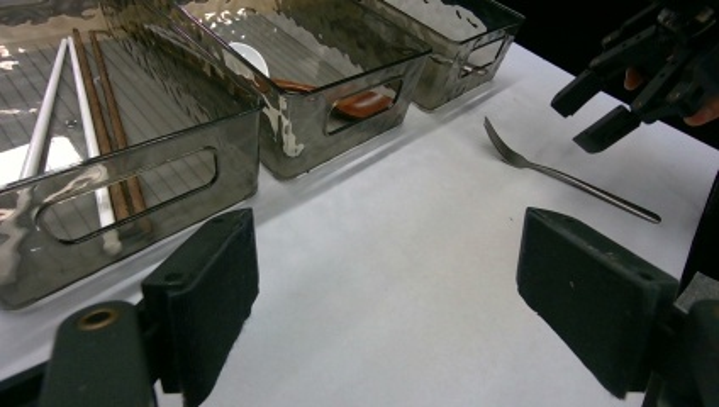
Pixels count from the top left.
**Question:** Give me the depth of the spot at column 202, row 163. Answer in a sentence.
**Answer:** The spot at column 202, row 163 has a depth from the camera of 26.6cm.

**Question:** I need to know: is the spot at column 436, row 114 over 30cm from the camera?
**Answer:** Yes.

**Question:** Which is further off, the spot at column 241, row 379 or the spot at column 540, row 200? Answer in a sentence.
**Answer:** Of the spot at column 241, row 379 and the spot at column 540, row 200, the one farther from the camera is the spot at column 540, row 200.

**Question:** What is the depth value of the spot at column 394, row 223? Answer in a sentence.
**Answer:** The spot at column 394, row 223 appears at a camera distance of 27.3cm.

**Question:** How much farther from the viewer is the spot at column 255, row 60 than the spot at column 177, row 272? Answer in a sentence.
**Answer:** In this image, the spot at column 255, row 60 is behind the spot at column 177, row 272 by roughly 27.1cm.

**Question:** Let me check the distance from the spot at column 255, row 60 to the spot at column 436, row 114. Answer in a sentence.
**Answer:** distance from the spot at column 255, row 60 to the spot at column 436, row 114 is roughly 18.7cm

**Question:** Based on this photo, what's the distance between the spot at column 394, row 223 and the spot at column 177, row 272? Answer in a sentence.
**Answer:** The vector from the spot at column 394, row 223 to the spot at column 177, row 272 has a length of 21.4cm.

